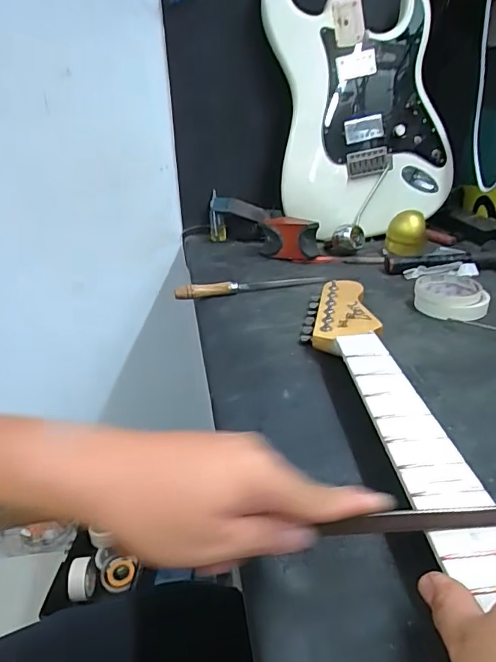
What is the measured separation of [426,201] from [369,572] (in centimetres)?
77.3

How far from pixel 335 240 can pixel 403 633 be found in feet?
2.23

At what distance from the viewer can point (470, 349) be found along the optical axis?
0.53 metres

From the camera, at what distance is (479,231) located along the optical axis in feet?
2.94

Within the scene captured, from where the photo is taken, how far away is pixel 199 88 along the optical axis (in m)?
0.90

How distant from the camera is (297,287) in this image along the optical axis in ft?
2.35

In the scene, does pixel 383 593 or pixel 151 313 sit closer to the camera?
pixel 383 593

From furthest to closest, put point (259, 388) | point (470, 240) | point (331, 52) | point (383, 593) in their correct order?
point (470, 240), point (331, 52), point (259, 388), point (383, 593)

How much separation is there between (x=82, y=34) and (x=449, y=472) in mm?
884

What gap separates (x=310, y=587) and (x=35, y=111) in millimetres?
1021

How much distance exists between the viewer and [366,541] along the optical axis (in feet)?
1.00

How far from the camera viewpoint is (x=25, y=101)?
37.31 inches

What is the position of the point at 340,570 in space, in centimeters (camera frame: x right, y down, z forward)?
(5.9, 15.3, 28.8)

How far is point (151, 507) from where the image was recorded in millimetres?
230

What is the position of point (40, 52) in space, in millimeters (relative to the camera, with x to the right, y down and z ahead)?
(-374, -499, 872)

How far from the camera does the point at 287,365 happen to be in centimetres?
51.7

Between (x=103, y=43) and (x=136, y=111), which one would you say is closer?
(x=103, y=43)

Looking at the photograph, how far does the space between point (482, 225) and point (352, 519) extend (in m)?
0.80

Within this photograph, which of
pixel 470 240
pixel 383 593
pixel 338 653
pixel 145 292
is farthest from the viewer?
pixel 145 292

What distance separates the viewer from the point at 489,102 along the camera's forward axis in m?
0.90

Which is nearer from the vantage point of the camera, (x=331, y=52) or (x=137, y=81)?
(x=331, y=52)

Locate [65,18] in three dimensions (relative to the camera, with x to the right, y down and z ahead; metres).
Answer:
(-0.307, -0.524, 0.820)

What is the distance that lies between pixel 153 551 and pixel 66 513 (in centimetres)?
5.1
